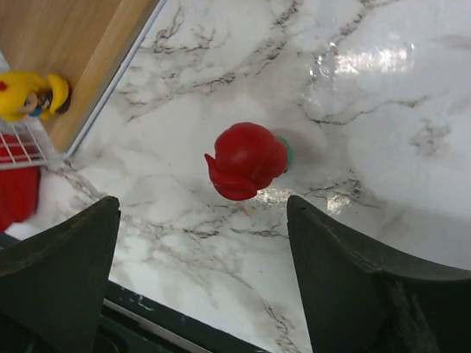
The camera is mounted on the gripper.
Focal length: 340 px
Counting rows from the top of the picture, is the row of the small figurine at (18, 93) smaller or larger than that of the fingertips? smaller
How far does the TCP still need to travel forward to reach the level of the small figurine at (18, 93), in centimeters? 11.0
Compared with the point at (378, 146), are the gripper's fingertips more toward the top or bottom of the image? bottom
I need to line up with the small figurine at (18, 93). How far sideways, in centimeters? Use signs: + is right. -13.3
